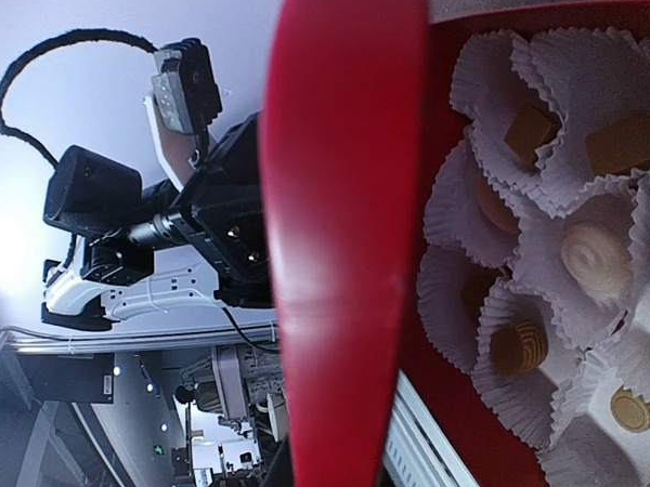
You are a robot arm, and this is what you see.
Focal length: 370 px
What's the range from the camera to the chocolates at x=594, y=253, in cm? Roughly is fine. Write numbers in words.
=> Twelve centimetres
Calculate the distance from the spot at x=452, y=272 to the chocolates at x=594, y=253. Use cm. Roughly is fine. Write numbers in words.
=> Ten centimetres
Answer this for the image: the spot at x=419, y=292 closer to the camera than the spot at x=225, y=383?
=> Yes
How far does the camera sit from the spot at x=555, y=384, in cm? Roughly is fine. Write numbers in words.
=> Sixteen centimetres
